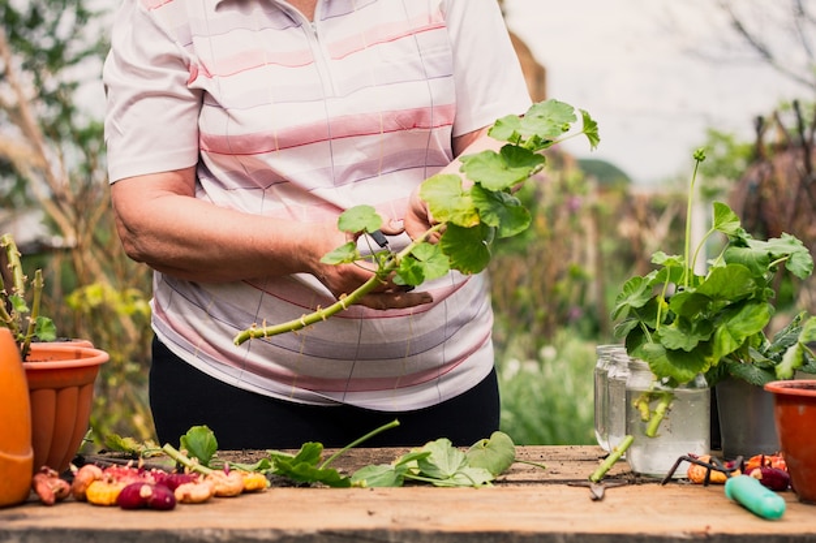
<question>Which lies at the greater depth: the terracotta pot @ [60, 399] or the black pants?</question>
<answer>black pants</answer>
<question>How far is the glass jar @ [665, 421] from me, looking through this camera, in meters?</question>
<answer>1.75</answer>
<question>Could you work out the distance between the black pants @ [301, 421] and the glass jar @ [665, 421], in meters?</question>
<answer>0.49</answer>
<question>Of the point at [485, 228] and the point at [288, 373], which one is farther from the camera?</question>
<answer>point at [288, 373]</answer>
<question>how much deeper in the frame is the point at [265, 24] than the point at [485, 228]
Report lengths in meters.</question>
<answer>0.36</answer>
